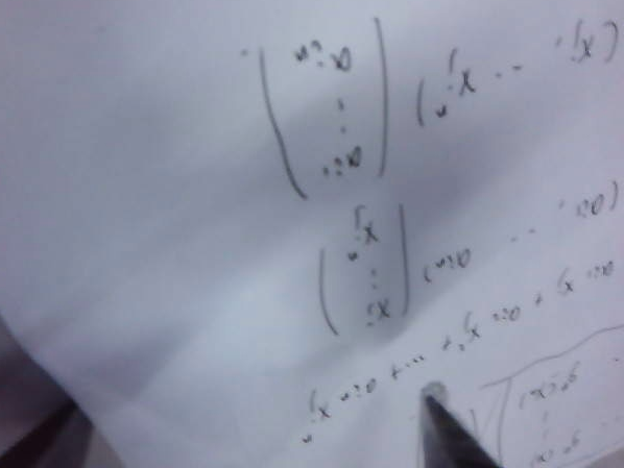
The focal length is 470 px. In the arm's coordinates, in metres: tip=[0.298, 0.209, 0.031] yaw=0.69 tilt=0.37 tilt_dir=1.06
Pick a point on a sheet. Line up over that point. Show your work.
Sheet: pixel (166, 176)
Spot straight below the gripper: (240, 365)
Error right in the image: about -0.011 m
Error up in the image: about 0.046 m
Image right, in the arm's axes = (cos(yaw), sin(yaw)) = (cos(0.69), sin(0.69)) = (0.771, 0.637)
Image up, in the arm's axes = (-sin(yaw), cos(yaw)) = (-0.637, 0.771)
Move = error right * image right + error up * image up = -0.011 * (0.771, 0.637) + 0.046 * (-0.637, 0.771) = (-0.038, 0.028) m
New position = tip + move = (0.298, 0.209) + (-0.038, 0.028) = (0.260, 0.237) m
Distance to move = sqrt((-0.038)^2 + 0.028^2) = 0.047 m
Lined up before moving (within 0.02 m)? 0.047 >= 0.02, so no
